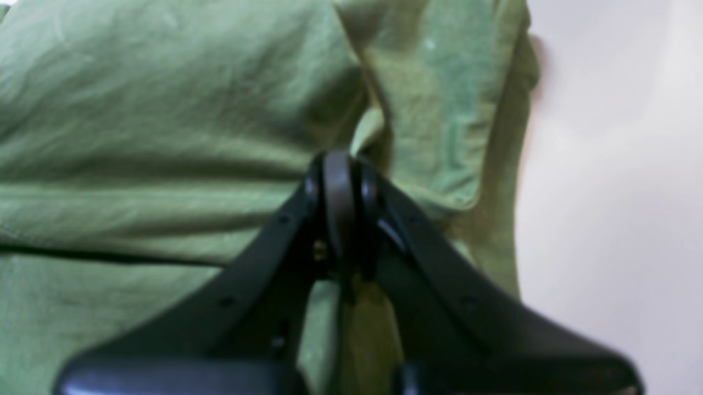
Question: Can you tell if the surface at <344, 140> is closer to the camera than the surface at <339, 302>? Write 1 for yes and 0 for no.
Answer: 0

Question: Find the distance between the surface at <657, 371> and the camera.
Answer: 11.6 centimetres

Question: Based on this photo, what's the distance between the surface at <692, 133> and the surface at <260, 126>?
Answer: 18.6 centimetres

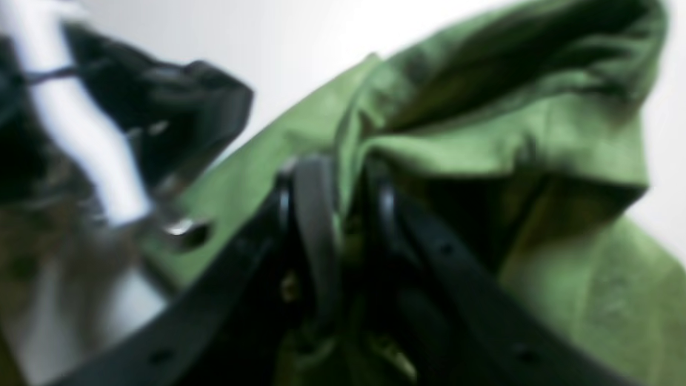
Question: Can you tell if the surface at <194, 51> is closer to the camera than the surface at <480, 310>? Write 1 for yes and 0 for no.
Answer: 0

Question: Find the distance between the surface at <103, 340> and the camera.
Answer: 18.6 centimetres

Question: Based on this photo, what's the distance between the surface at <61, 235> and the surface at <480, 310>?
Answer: 21.0 centimetres

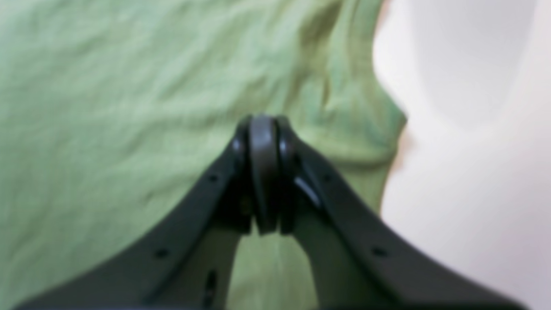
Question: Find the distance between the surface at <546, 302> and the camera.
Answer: 18.7 centimetres

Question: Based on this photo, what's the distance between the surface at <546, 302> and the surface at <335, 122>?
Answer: 18.9 centimetres

